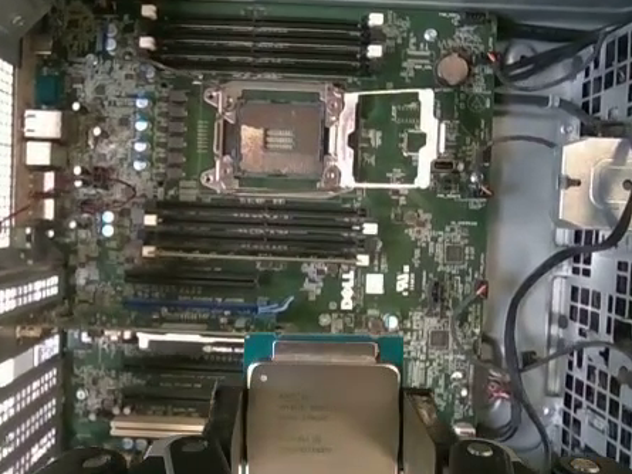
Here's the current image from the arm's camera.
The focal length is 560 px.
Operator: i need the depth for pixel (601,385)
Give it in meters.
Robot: 0.360 m
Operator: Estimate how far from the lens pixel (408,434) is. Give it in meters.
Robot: 0.152 m
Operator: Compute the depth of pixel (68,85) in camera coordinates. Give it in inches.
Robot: 14.4 in
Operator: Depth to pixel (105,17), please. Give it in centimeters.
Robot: 36.7 cm
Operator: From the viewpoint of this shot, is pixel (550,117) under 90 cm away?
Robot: yes
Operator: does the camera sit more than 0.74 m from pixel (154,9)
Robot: no
